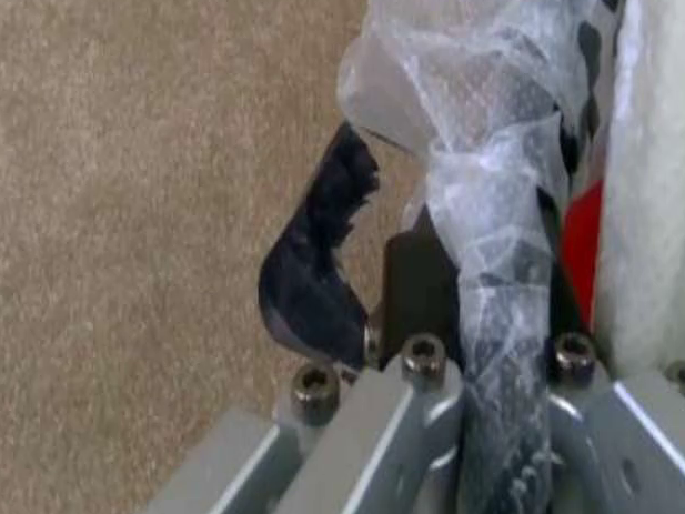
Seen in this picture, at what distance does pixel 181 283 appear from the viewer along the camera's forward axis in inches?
16.34

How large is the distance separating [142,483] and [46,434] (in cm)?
6.6

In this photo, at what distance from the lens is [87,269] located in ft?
1.352

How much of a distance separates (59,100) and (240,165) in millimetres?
140

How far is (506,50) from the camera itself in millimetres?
113

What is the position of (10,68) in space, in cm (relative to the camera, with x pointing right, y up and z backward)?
(-25.1, 10.9, -44.3)

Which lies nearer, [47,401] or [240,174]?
[47,401]

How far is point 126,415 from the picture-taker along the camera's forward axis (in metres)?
0.391

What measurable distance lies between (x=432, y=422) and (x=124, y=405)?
344 millimetres

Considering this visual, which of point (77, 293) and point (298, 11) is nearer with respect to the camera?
point (77, 293)

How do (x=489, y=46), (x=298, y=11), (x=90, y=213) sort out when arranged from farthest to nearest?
(x=298, y=11)
(x=90, y=213)
(x=489, y=46)

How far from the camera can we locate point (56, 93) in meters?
0.441

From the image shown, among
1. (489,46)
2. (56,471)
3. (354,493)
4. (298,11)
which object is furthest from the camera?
(298,11)

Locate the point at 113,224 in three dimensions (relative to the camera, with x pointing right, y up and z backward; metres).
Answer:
(-0.165, 0.018, -0.421)

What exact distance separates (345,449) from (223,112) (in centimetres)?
39.9

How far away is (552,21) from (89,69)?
0.421 m

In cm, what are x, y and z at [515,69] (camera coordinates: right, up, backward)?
(3.7, 3.0, -11.2)

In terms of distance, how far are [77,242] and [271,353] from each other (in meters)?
0.151

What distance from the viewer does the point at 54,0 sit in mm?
460

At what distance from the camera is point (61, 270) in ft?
1.344

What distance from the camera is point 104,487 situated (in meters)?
0.380

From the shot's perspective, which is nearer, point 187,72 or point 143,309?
point 143,309

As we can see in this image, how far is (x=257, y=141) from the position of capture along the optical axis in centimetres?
44.8
